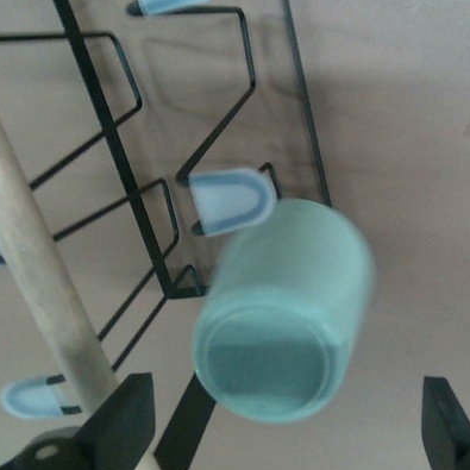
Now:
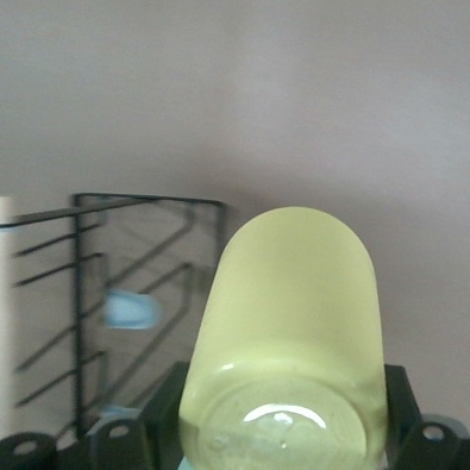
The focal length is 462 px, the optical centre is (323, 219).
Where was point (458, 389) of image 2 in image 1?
out of view
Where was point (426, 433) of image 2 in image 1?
on the gripper
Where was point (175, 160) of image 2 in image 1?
out of view
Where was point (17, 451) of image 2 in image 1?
on the gripper
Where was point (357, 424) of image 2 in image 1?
moved
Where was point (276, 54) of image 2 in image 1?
out of view
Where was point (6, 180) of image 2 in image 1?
out of view
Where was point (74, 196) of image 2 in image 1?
out of view
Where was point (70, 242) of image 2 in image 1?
[63, 40]
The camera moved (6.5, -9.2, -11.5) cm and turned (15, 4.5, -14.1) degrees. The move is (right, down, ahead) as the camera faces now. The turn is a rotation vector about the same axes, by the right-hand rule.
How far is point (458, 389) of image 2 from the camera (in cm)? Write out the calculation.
Same point in image 1: out of view, so can't triangulate
Depth ≈ 39.1 cm
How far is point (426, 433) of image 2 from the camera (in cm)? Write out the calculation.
Same point in image 1: it moves with the camera, so can't triangulate
Depth ≈ 11.3 cm
